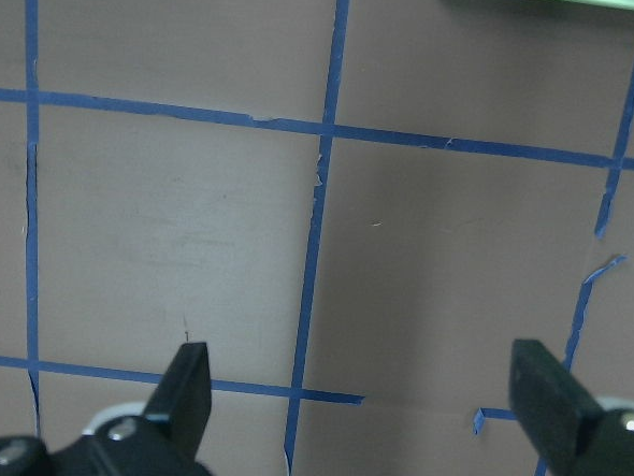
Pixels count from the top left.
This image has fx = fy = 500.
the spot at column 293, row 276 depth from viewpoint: 16.8 in
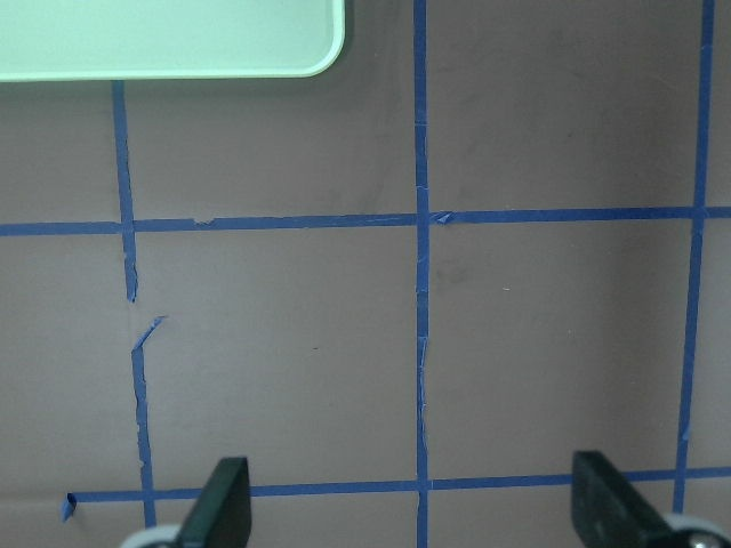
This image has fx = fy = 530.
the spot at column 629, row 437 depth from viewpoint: 18.7 in
